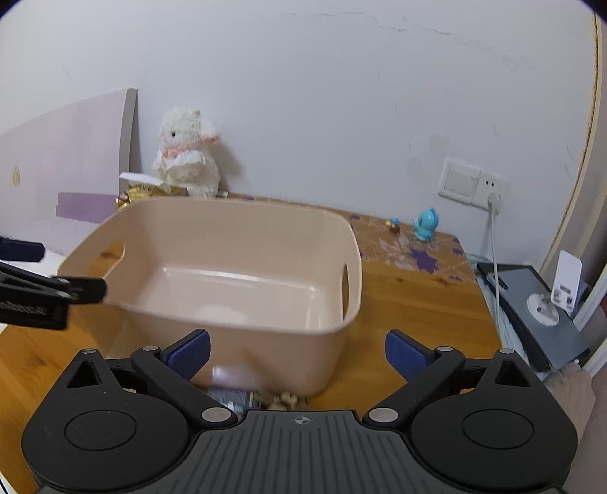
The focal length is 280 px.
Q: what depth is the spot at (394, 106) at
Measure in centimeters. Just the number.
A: 50.4
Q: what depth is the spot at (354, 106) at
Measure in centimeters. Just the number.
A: 52.3
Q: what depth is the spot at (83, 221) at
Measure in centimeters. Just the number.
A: 70.0
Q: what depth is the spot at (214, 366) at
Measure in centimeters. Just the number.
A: 22.1
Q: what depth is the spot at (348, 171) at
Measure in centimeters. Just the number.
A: 60.7
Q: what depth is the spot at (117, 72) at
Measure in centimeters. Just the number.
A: 53.3
